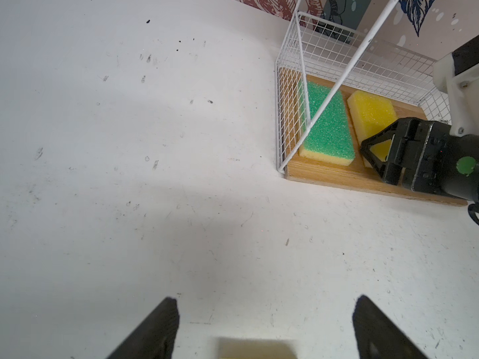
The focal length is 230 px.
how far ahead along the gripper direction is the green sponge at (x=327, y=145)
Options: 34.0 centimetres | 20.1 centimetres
20.1 centimetres
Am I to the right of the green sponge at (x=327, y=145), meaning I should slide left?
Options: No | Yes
No
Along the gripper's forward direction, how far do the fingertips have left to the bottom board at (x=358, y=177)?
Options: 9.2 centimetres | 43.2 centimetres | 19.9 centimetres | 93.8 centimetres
19.9 centimetres
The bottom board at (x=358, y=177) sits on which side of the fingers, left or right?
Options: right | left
right
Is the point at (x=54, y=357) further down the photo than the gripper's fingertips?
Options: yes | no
yes
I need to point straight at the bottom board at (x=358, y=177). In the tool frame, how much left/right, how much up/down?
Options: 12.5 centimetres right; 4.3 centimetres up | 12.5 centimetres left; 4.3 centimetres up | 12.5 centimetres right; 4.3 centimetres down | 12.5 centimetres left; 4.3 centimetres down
12.5 centimetres right; 4.3 centimetres down
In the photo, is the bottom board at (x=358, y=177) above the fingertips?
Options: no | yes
yes
